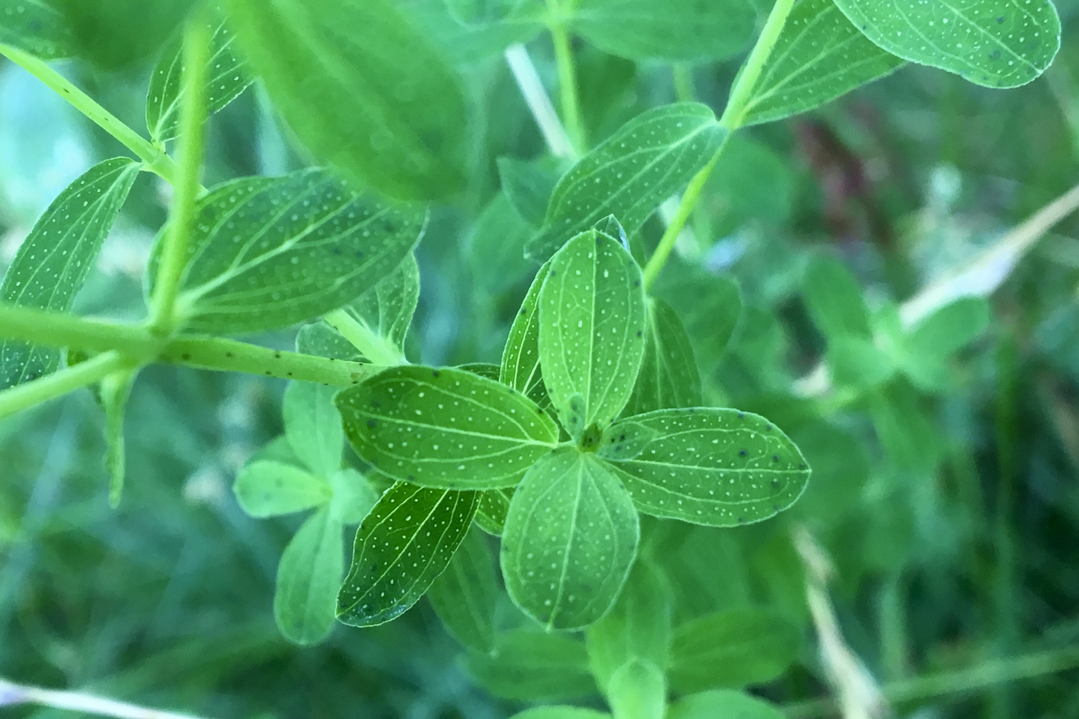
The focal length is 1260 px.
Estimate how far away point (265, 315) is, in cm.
8.8
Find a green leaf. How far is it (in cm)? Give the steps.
Position in the image: (287, 251)
Edge pixels: (151, 275), (423, 215)
Span in the image = sqrt((423 - 151)^2 + (275 - 215)^2) = 279 px
Physical span: about 2.0 cm
Depth = focal length * physical span / span in the image = 1260 * 2.0 / 279 = 9.0 cm
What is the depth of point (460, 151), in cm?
7.3
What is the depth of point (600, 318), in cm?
9.9
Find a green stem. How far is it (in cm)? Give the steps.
Position in the image: (185, 177)
Edge pixels: (165, 332), (201, 15)
Span in the image = sqrt((201 - 165)^2 + (332 - 15)^2) = 319 px
Physical span: about 2.0 cm
Depth = focal length * physical span / span in the image = 1260 * 2.0 / 319 = 7.9 cm
